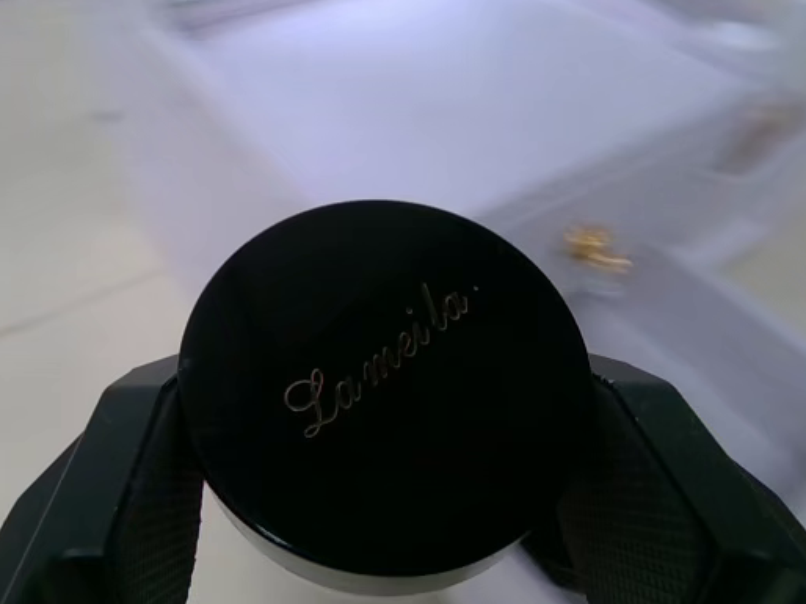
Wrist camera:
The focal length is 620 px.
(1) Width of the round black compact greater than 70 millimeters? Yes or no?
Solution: No
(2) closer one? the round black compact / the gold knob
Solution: The round black compact
